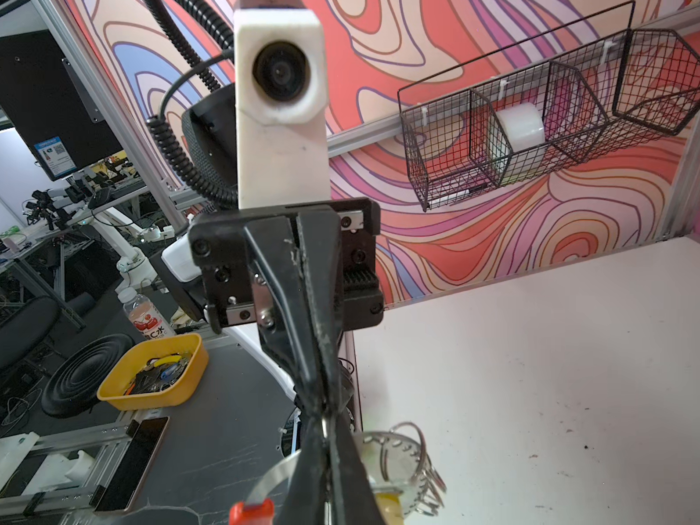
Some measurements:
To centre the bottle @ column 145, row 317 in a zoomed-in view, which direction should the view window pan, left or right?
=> Left.
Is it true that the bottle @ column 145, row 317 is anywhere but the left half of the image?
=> No.
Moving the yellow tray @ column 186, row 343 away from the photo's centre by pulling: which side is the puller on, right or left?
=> Left.
